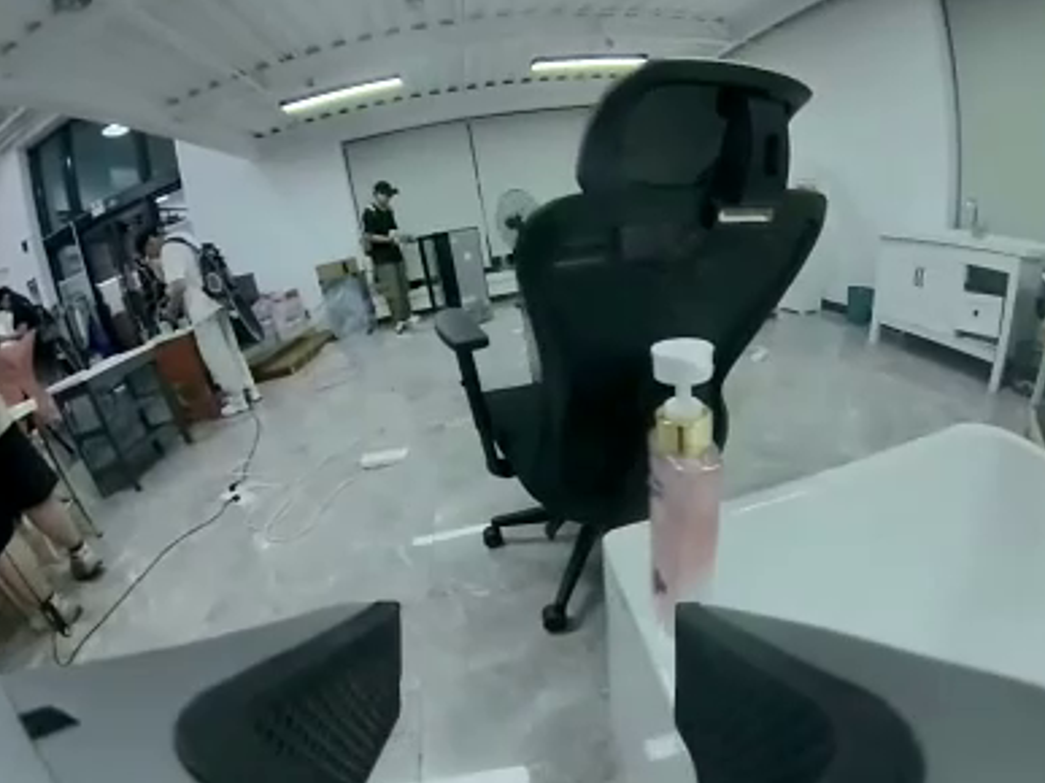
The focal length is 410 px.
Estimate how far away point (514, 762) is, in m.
0.659
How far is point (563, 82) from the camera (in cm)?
433.3
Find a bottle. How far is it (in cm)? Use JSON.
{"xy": [681, 441], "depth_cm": 23.5}
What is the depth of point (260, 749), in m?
0.045
